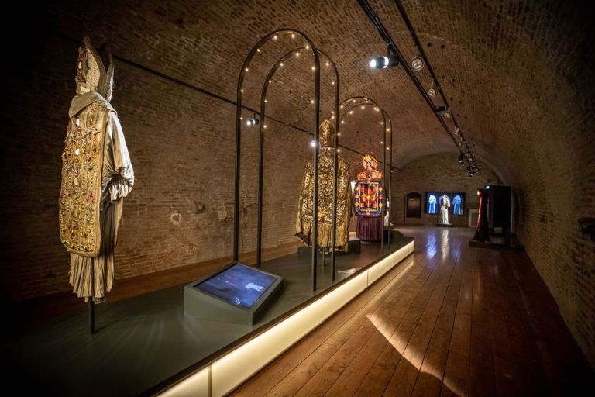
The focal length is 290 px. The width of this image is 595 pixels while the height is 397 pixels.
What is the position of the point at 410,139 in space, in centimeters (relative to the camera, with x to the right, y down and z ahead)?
(558, -289, 1441)

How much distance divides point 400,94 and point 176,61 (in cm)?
658

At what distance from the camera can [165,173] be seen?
561cm

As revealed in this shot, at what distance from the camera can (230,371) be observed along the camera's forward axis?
7.15 ft

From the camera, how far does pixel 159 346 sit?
6.94 ft

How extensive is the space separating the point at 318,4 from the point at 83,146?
14.9 ft

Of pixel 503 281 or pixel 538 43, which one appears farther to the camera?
pixel 503 281

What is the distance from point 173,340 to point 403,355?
6.91 ft

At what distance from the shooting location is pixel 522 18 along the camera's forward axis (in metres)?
3.34

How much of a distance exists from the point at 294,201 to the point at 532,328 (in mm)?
6866

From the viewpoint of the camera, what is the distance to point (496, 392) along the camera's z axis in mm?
2289

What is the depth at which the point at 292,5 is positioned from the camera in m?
4.97

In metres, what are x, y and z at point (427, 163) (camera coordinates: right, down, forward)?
(8.55, -2.27, 19.17)

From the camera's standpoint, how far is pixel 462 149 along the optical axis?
15086 mm

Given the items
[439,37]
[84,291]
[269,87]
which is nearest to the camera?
[84,291]

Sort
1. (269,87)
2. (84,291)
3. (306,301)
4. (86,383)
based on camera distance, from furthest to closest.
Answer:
(269,87) → (306,301) → (84,291) → (86,383)

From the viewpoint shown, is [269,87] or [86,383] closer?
[86,383]

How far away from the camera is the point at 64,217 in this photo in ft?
7.34

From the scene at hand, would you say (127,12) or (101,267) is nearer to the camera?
(101,267)

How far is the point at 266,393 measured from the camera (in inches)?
87.1

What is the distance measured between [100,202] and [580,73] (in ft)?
14.4

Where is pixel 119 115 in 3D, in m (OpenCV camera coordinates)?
(-2.93, -1.37, 4.80)

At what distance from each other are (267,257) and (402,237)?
4323 mm
